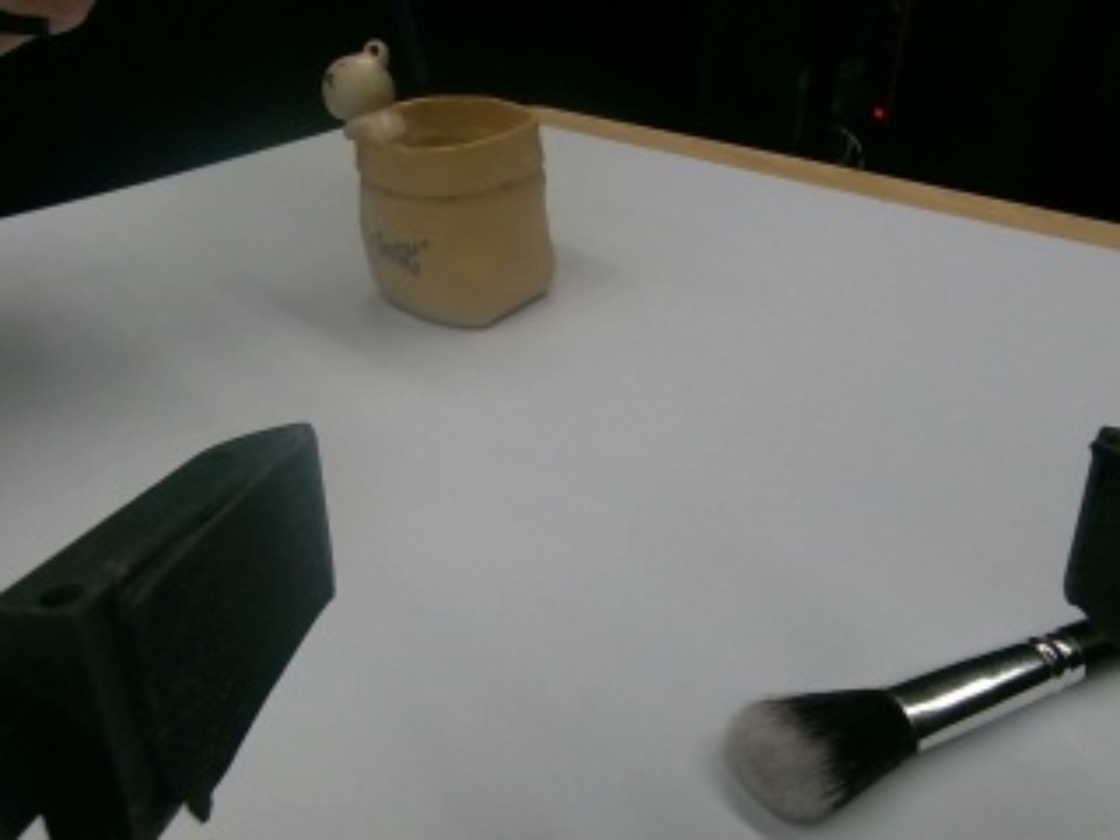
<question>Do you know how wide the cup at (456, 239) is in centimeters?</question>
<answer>7.8</answer>
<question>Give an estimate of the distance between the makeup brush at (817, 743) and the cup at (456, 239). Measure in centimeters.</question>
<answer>22.7</answer>
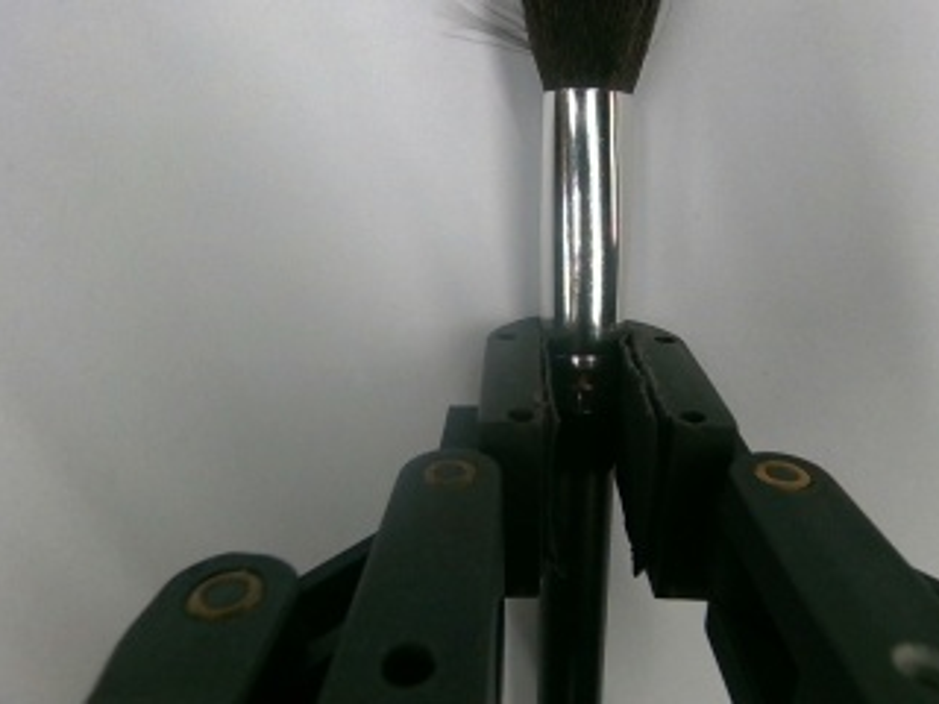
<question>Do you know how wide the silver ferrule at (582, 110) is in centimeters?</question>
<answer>1.1</answer>
